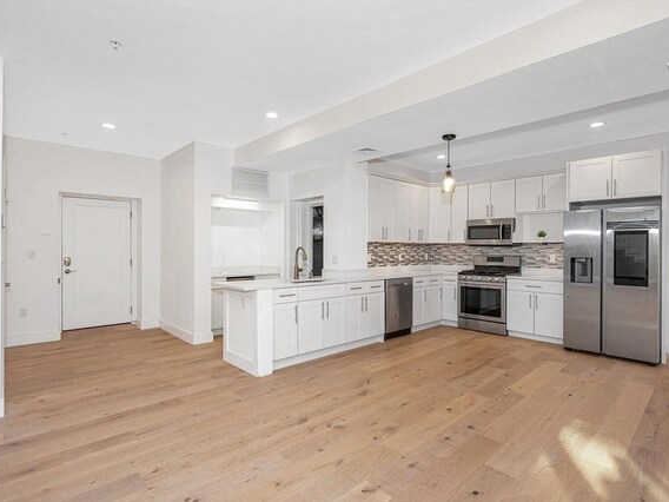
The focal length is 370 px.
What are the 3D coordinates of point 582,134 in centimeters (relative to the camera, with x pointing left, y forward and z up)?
(-322, 472, 151)

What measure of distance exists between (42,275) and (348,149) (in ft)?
15.6

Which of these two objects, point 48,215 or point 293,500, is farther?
point 48,215

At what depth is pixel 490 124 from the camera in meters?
3.61

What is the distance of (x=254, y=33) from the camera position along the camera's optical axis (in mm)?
2623

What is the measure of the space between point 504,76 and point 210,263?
4379mm

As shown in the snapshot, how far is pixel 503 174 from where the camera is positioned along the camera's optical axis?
5.99 meters

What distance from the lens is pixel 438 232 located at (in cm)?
672

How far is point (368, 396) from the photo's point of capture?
3385mm

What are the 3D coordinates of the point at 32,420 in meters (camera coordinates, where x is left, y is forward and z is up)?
(2.41, 3.01, -1.35)

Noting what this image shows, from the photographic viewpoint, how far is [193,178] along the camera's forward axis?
209 inches

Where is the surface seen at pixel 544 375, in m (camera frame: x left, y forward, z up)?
(-2.25, 3.90, -1.33)

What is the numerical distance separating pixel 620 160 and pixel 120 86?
18.5ft

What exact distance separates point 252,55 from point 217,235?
12.5 ft

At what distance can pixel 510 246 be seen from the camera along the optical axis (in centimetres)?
607

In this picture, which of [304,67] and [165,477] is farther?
[304,67]

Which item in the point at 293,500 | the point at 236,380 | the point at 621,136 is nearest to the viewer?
the point at 293,500

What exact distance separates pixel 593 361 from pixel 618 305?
75 cm

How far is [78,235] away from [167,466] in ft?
16.4

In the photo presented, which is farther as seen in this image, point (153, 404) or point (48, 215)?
point (48, 215)

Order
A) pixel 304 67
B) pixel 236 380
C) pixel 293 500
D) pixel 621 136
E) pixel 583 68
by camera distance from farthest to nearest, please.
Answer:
1. pixel 621 136
2. pixel 236 380
3. pixel 304 67
4. pixel 583 68
5. pixel 293 500

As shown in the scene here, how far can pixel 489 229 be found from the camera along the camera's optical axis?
599 cm

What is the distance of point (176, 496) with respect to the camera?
6.78 feet
